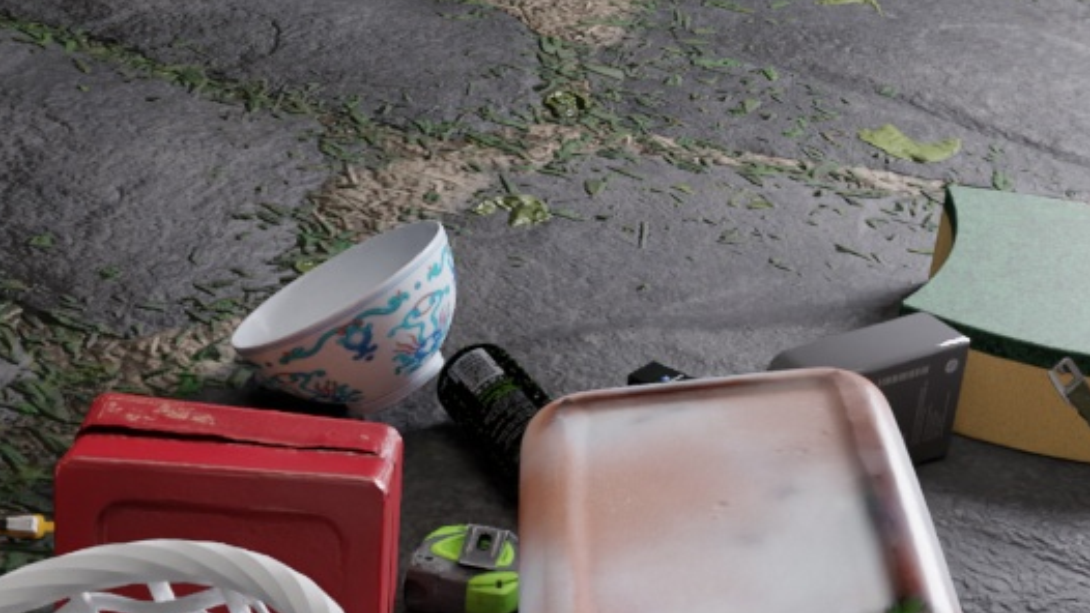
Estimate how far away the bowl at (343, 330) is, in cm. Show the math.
Opposite edges: (238, 358), (449, 236)
Real span ≈ 14.7 cm
Span in pixels = √((449 - 238)² + (358 - 236)²) = 244 px
Focal length ≈ 1900 px
Depth = focal length · real span / span in pixels = 1900 · 14.7 / 244 = 114.5 cm
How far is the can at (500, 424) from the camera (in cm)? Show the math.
Opposite edges: (439, 372), (519, 469)
Real span ≈ 7.4 cm
Span in pixels = √((519 - 439)² + (469 - 372)²) = 126 px
Depth = focal length · real span / span in pixels = 1900 · 7.4 / 126 = 111.6 cm
